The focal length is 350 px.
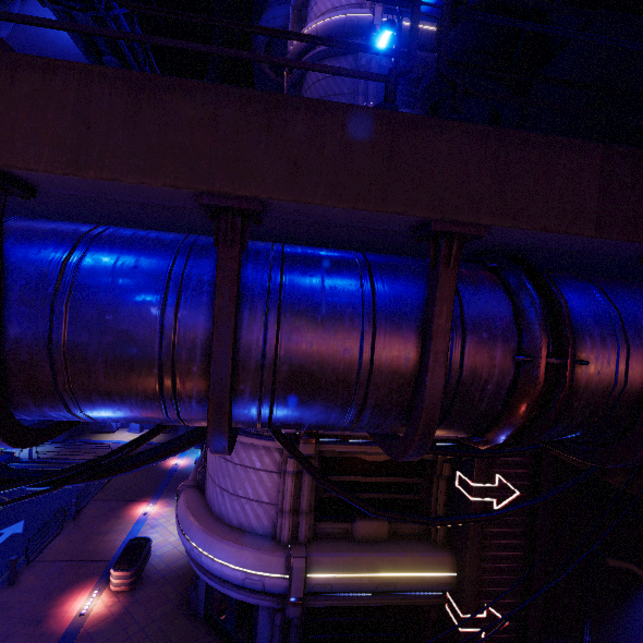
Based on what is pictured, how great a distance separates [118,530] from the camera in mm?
17418

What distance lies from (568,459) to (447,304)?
20.5 ft

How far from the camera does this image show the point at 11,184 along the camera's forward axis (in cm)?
207

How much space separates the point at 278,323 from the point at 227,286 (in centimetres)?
46

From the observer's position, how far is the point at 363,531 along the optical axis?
36.1ft

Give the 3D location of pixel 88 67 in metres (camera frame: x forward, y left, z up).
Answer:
(2.00, 1.36, 1.49)

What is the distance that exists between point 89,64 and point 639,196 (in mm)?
3694

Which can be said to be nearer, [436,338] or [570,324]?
[436,338]

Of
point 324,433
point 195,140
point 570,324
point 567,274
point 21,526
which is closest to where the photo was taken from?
point 195,140

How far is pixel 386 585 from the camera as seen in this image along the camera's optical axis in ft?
33.6

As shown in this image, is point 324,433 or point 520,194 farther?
point 324,433

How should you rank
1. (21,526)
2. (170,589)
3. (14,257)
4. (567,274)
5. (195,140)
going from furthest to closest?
(21,526) > (170,589) > (567,274) > (14,257) > (195,140)

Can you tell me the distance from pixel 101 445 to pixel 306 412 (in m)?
31.7

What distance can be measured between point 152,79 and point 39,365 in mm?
1993

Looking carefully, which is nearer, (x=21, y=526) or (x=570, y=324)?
(x=570, y=324)

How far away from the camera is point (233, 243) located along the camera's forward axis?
2.26 meters

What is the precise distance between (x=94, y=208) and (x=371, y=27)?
20.1m

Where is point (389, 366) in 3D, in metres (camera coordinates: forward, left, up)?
(2.64, -0.51, -0.34)

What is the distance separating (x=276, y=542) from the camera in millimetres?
10498

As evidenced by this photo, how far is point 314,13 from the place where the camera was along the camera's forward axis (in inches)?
764

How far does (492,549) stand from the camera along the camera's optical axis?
10517 mm

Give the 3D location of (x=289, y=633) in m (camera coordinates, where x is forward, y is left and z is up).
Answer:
(10.80, 1.02, -9.72)

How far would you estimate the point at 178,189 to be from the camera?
82.3 inches
